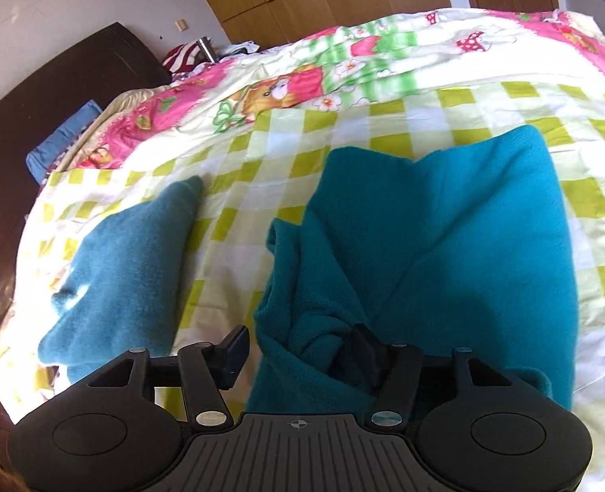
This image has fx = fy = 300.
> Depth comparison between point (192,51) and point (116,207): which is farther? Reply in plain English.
Between point (192,51) and point (116,207), the more distant from the lens is point (192,51).
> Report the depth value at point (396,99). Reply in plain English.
The distance between the lens and point (396,99) is 41.2 cm.
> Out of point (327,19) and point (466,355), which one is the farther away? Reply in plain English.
Between point (327,19) and point (466,355), the object deeper in the scene is point (327,19).
